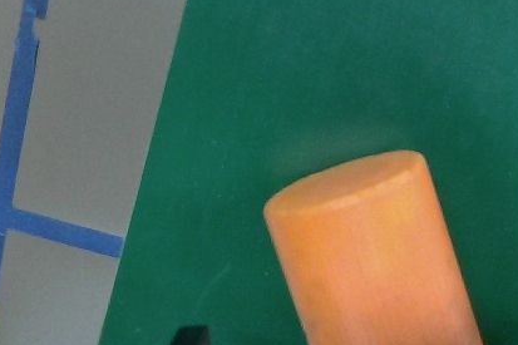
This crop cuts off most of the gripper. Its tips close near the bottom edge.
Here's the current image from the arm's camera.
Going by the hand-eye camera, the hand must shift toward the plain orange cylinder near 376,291 up.
